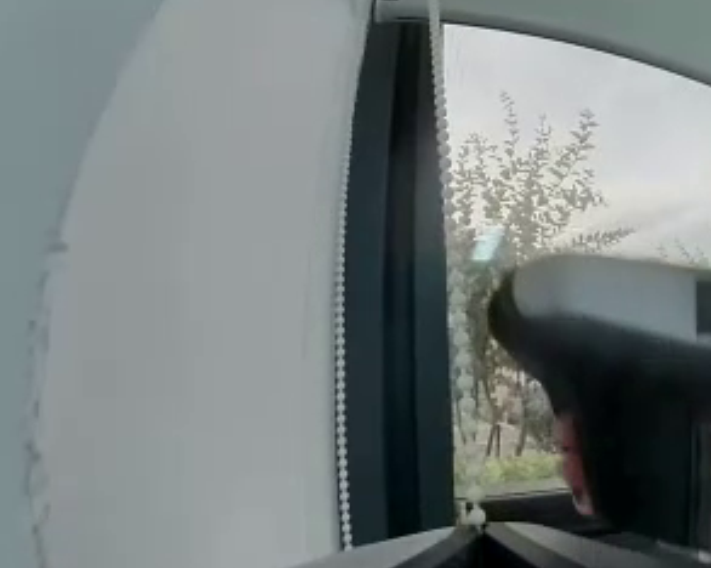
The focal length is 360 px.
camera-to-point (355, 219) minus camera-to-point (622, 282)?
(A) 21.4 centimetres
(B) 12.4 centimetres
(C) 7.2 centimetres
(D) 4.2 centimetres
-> A
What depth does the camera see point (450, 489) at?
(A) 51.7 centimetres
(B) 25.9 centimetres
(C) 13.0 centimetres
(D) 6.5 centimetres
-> B
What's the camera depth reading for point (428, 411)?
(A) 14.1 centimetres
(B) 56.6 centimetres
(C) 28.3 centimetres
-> C
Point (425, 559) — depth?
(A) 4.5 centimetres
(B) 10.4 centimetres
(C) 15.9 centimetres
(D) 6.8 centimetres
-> D
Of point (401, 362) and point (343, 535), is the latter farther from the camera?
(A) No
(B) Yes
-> A
